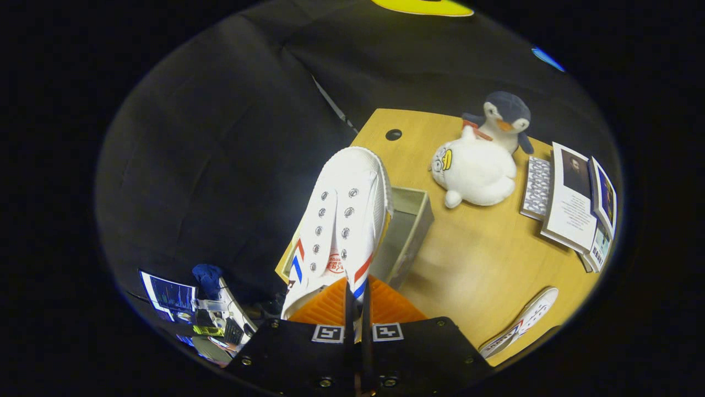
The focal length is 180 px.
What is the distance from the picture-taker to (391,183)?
0.49m

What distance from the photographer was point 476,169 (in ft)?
0.95

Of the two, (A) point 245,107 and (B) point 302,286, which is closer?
(B) point 302,286

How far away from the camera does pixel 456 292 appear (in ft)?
0.98

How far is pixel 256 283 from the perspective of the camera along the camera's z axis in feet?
3.00

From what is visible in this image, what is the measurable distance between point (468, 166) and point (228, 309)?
3.915ft

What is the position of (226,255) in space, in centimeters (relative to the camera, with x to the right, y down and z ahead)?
(-68.4, 29.5, 71.8)

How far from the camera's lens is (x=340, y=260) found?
0.13 metres

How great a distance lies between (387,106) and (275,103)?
0.49 metres

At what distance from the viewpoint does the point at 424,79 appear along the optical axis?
414 mm

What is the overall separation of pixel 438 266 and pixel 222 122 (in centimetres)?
89.3

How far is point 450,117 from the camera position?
49.2 cm

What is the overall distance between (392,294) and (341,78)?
87.0 cm

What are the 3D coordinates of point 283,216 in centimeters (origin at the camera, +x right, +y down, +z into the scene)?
(-40.1, 6.5, 90.8)

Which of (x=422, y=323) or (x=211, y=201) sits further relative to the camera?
(x=211, y=201)

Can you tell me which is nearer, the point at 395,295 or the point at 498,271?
the point at 395,295

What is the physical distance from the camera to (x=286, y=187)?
85.5 cm

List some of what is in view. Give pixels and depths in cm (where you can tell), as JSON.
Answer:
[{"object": "screen", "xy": [168, 294]}, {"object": "wooden table", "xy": [473, 248], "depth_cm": 32.4}, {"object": "white canvas shoe", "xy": [339, 220], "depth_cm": 13.9}, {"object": "white plush toy", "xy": [475, 172], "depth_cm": 29.1}, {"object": "storage box", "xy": [410, 232]}, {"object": "penguin plush", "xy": [506, 119]}]
